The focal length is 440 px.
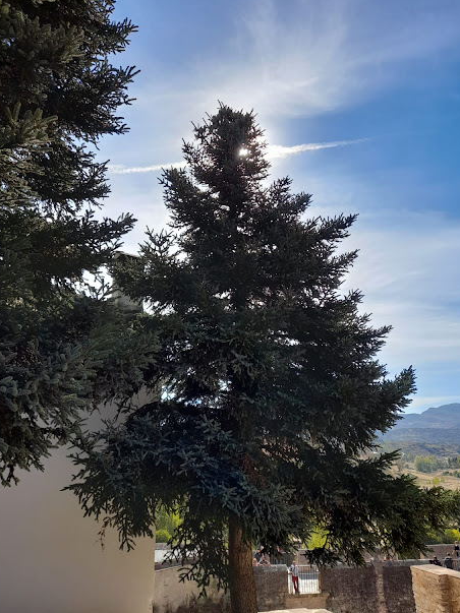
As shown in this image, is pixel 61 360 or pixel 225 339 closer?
pixel 61 360

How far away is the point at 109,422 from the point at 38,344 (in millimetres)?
3625

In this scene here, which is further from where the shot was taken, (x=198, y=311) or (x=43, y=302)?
(x=198, y=311)

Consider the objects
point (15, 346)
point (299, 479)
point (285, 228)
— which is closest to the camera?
point (15, 346)

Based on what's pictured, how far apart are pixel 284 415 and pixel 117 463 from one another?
2.71m

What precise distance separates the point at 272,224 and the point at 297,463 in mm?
4559

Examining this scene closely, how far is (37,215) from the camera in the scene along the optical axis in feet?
20.6

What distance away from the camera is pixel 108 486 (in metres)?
6.05

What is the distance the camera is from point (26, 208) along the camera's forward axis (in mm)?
5918

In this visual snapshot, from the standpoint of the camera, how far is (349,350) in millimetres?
7994

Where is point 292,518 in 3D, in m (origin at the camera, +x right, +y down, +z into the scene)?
(0.92, 3.14, 6.46)

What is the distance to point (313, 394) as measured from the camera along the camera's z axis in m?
7.13

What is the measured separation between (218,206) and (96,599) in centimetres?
785

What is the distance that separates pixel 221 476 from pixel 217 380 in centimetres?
146

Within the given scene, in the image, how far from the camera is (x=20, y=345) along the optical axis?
4.82 metres

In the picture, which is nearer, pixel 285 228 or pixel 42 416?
pixel 42 416

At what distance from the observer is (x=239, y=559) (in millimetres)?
7283

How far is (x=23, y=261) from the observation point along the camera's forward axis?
436 cm

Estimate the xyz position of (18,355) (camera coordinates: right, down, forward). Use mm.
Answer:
(-2311, 534, 4785)

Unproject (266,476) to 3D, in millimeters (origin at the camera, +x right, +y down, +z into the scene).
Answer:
(582, 2731, 7036)

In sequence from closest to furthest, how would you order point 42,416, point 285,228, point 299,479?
point 42,416, point 299,479, point 285,228

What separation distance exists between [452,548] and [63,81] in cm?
3206

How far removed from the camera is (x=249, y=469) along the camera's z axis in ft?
22.6
